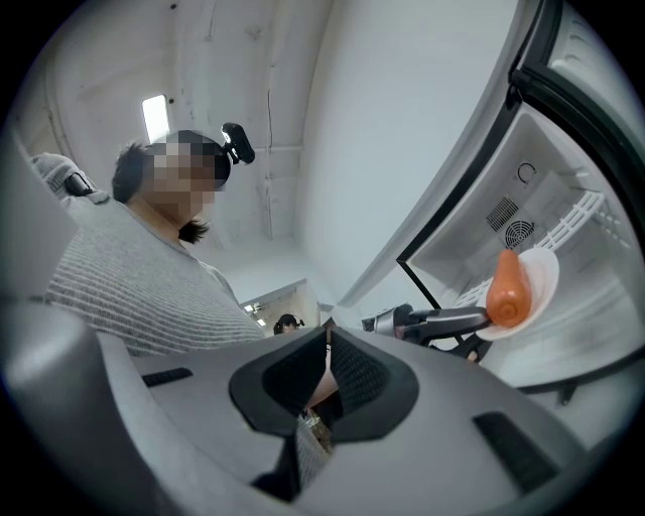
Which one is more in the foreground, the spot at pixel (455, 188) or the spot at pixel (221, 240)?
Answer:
The spot at pixel (455, 188).
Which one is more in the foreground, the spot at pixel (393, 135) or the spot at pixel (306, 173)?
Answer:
The spot at pixel (393, 135).
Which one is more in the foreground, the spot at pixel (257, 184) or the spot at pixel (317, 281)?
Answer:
The spot at pixel (257, 184).
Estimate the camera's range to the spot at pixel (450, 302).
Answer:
Estimated at 29 cm.
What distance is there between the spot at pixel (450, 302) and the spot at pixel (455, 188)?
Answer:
Looks like 26 cm.
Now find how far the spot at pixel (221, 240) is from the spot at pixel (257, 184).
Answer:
About 103 cm, straight-line.
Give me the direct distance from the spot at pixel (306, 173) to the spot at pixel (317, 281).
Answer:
About 153 cm apart.
